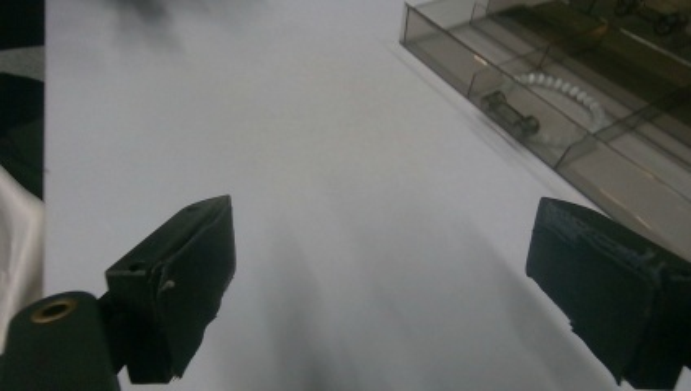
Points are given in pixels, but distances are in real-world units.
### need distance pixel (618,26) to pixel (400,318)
Around 22 cm.

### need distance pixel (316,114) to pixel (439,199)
Around 9 cm.

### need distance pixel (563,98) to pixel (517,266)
Around 14 cm.

